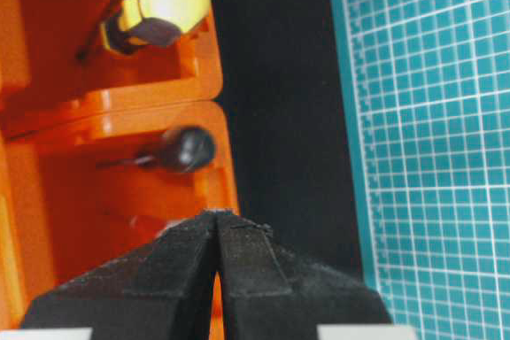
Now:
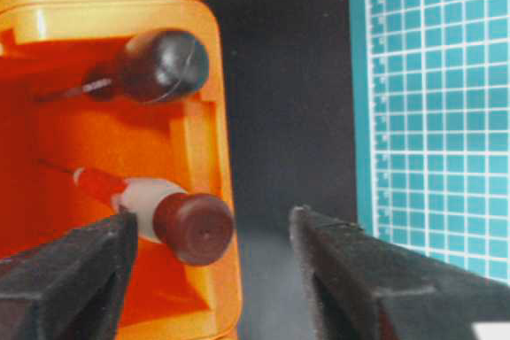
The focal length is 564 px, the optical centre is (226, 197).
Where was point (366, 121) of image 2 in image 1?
[360, 166]
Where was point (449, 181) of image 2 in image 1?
[427, 212]
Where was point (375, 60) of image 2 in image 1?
[363, 117]
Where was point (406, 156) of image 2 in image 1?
[393, 192]
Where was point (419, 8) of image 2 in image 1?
[392, 76]
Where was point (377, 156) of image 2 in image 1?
[371, 193]
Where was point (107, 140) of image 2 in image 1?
[154, 194]
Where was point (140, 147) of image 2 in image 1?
[178, 198]
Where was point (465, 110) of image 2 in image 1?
[433, 154]
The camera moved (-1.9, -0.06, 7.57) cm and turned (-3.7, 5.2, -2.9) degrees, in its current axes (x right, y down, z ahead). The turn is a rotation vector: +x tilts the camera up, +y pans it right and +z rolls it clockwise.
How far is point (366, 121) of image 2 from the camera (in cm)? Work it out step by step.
Match in image 1: (360, 166)
Lens distortion: small
Without the rotation = (360, 166) rotated by (3.7, -5.2, 2.9) degrees = (310, 136)
Disparity in x = 310 − 366 = -56 px
Pixels from centre = 310 − 226 = 84 px
Depth = (focal length × move right − pixels from centre × move ahead) / disparity = (564 × (-1.9) − 84 × 7.57) / (-56) = (-1071.6 − 635.88) / (-56) = -1707.48 / (-56) = 30.5 cm
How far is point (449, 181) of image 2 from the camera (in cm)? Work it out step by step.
Match in image 1: (427, 212)
Lens distortion: small
Without the rotation = (427, 212) rotated by (3.7, -5.2, 2.9) degrees = (371, 184)
Disparity in x = 371 − 449 = -78 px
Pixels from centre = 371 − 226 = 145 px
Depth = (focal length × move right − pixels from centre × move ahead) / disparity = (564 × (-1.9) − 145 × 7.57) / (-78) = (-1071.6 − 1097.65) / (-78) = -2169.25 / (-78) = 27.8 cm
